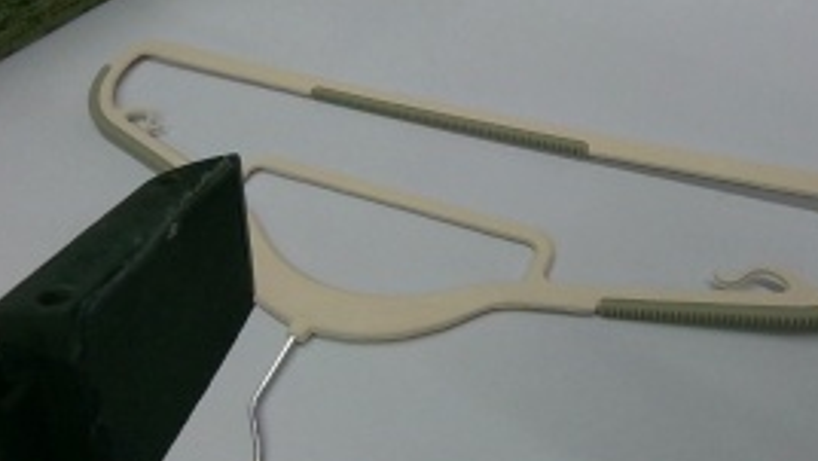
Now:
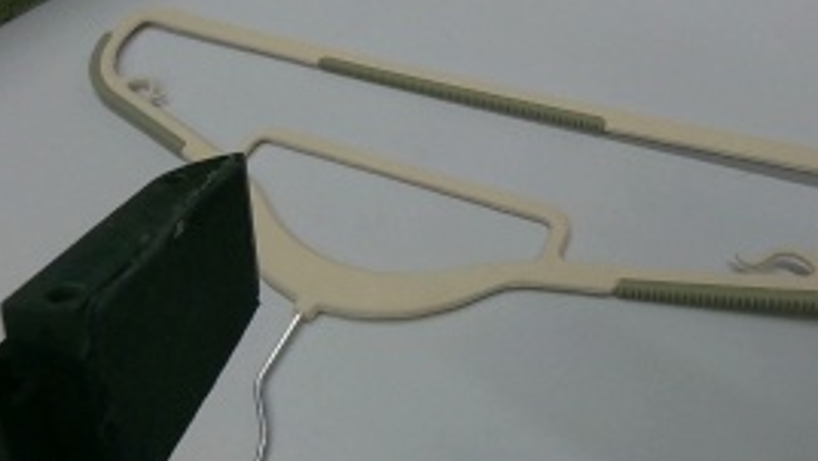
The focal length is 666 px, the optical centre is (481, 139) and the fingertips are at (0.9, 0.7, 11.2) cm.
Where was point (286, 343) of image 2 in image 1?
[280, 365]
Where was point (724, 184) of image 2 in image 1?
[703, 205]
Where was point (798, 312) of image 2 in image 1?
[776, 328]
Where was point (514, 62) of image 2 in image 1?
[500, 90]
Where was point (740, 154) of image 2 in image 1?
[718, 175]
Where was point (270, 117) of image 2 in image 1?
[264, 146]
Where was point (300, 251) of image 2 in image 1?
[294, 277]
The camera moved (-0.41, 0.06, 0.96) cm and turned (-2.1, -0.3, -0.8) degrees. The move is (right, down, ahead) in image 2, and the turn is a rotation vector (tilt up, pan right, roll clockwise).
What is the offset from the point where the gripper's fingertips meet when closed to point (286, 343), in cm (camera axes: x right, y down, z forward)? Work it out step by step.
In image 1: (280, 365)
Lens distortion: small
Without the rotation = (280, 365) rotated by (2.1, 0.3, 0.8) degrees = (283, 335)
Shift in y = 335 − 343 = -8 px, too small to triangulate
Depth ≈ 23.1 cm
Right of the camera = (x − centre x) × depth / focal length = (286 − 481) × 23.1 / 666 = -6.8 cm
Down from the camera = (y − centre y) × depth / focal length = (343 − 139) × 23.1 / 666 = 7.1 cm
Offset = (right, down, depth) − fingertips = (-6.8, 7.1, 23.1) − (0.9, 0.7, 11.2) = (-7.7, 6.4, 11.9) cm
Between the fingers? no
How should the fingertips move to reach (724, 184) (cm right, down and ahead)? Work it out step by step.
In image 1: (703, 205)
Lens distortion: small
Without the rotation = (703, 205) rotated by (2.1, 0.3, 0.8) degrees = (705, 184)
Shift in x = 705 − 724 = -19 px
Pixels from centre = 705 − 481 = 224 px
Depth = (focal length × move right − pixels from centre × move ahead) / shift = (666 × (-0.41) − 224 × 0.96) / (-19) = (-273.06 − 215.04) / (-19) = -488.1 / (-19) = 25.7 cm
Right of the camera = (x − centre x) × depth / focal length = (724 − 481) × 25.7 / 666 = 9.4 cm
Down from the camera = (y − centre y) × depth / focal length = (184 − 139) × 25.7 / 666 = 1.7 cm
Offset = (right, down, depth) − fingertips = (9.4, 1.7, 25.7) − (0.9, 0.7, 11.2) = (8.5, 1.0, 14.5) cm
Between the fingers? no
